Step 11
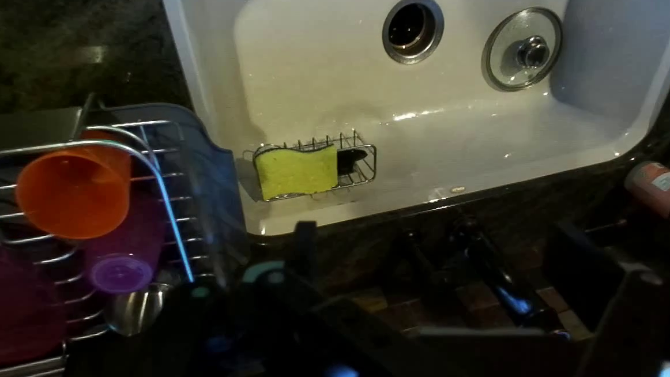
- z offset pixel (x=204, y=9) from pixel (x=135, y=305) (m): 0.092
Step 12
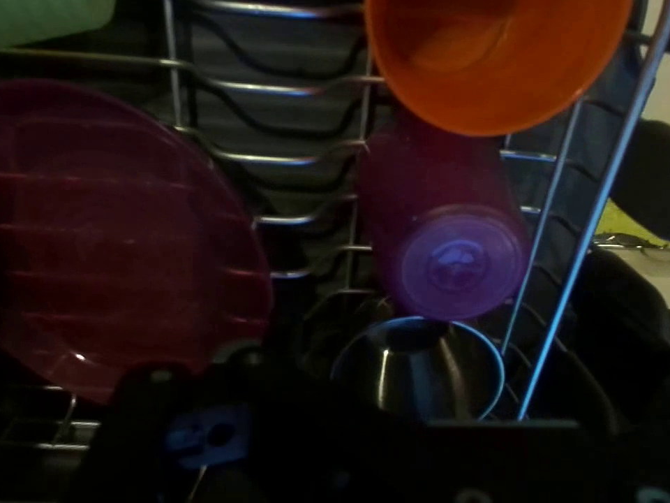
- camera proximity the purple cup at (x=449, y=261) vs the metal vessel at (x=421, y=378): purple cup
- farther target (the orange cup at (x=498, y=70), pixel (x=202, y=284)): pixel (x=202, y=284)
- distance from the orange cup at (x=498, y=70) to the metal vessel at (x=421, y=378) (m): 0.195
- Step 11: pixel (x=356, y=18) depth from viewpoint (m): 0.674
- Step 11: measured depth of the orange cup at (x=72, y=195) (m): 0.380
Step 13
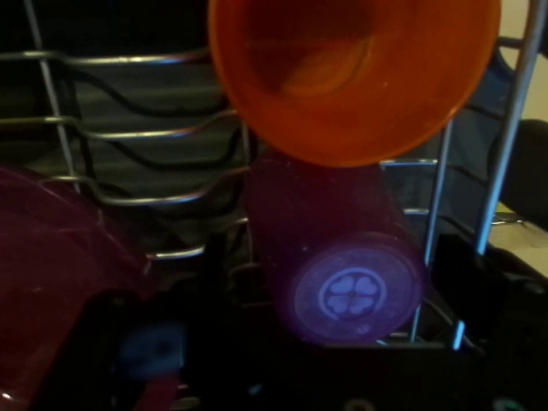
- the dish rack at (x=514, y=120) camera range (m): 0.144
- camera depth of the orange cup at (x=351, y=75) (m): 0.186
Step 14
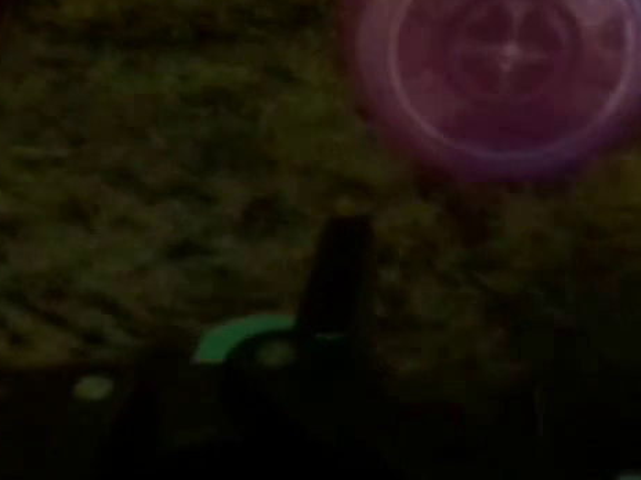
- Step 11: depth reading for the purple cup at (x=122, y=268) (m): 0.387
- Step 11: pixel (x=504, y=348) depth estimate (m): 0.090
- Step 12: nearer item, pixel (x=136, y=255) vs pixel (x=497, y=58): pixel (x=497, y=58)
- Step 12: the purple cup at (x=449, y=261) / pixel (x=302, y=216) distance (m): 0.125
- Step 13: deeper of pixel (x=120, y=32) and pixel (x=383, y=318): pixel (x=120, y=32)
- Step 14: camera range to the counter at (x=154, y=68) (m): 0.275
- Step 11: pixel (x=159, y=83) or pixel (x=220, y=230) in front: pixel (x=159, y=83)
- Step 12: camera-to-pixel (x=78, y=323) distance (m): 0.303
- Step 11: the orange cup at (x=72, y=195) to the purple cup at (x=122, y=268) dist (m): 0.077
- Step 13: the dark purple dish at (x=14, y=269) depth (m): 0.223
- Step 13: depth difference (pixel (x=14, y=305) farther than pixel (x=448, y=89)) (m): 0.111
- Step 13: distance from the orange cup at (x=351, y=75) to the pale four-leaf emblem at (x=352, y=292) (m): 0.095
